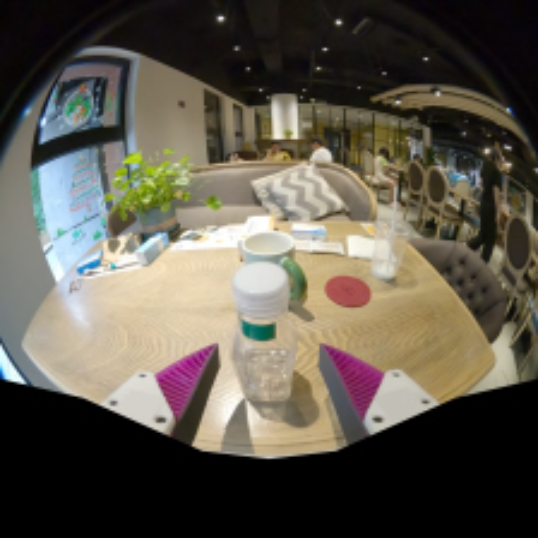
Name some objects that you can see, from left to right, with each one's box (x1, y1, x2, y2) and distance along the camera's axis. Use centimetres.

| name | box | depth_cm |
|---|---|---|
| green potted plant | [106, 149, 221, 238] | 48.0 |
| wooden chair | [106, 211, 137, 238] | 111.9 |
| blue tissue pack | [134, 233, 168, 267] | 50.2 |
| gray sofa | [178, 161, 377, 228] | 144.6 |
| clear plastic bottle | [233, 262, 298, 401] | 15.3 |
| white mug | [238, 231, 307, 300] | 37.7 |
| chevron pillow | [250, 163, 305, 221] | 138.2 |
| chevron pillow | [267, 166, 348, 221] | 122.9 |
| red round coaster | [324, 276, 370, 307] | 36.9 |
| wooden chair | [360, 149, 375, 187] | 324.2 |
| clear drinking glass | [372, 221, 408, 281] | 33.8 |
| wooden chair | [404, 161, 425, 223] | 210.6 |
| wooden chair | [420, 166, 464, 238] | 170.5 |

